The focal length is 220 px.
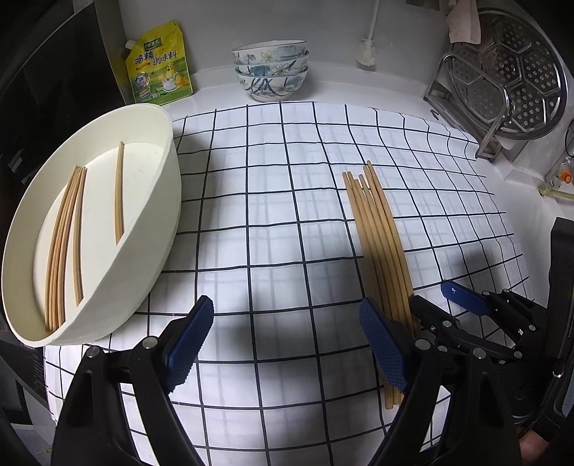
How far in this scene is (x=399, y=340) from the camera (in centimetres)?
7.3

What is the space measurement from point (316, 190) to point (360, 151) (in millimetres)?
94

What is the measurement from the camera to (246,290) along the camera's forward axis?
173 millimetres

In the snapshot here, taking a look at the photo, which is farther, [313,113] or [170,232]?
[313,113]

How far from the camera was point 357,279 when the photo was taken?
0.591 feet

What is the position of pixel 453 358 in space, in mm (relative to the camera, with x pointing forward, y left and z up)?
(62, -70, -49)

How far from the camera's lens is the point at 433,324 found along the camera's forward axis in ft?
0.412

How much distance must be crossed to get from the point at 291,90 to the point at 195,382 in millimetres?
382

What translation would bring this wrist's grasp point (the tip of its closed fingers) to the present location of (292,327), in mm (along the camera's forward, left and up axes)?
(30, -5, -32)

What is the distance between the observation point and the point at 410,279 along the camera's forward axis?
0.583 ft

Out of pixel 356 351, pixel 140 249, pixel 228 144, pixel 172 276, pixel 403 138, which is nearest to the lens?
pixel 140 249

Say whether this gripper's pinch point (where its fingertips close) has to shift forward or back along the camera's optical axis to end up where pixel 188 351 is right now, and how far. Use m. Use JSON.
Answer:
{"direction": "back", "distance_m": 0.053}

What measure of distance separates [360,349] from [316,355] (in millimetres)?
36

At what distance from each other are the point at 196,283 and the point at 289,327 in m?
0.086

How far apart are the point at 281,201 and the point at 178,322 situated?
0.508 ft

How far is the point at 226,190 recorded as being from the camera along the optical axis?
0.716 feet

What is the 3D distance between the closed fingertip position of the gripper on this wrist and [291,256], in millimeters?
62

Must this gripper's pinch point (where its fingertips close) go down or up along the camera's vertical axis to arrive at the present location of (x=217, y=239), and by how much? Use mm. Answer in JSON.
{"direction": "up", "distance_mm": 36}

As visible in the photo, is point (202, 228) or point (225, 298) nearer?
point (225, 298)

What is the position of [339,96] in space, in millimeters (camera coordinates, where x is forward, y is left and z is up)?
(336, -97, 266)

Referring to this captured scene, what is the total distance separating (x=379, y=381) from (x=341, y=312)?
2.76 inches

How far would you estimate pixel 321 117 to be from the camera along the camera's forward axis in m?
0.271

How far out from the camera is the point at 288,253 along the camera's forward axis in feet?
0.621

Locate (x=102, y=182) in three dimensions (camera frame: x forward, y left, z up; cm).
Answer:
(19.6, 23.2, 7.3)

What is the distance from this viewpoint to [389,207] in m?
0.218

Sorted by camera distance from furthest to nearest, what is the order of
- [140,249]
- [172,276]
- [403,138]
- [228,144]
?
1. [403,138]
2. [228,144]
3. [172,276]
4. [140,249]
